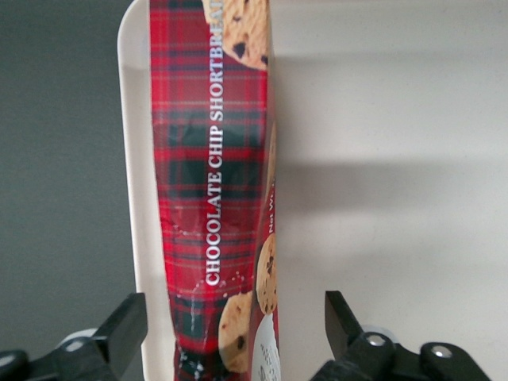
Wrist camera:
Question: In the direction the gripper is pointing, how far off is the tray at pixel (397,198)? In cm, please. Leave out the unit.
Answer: 3.2

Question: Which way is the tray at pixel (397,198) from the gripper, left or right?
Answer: right

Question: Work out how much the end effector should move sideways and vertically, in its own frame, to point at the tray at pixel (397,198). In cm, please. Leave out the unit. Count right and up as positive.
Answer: (9.9, 4.5)

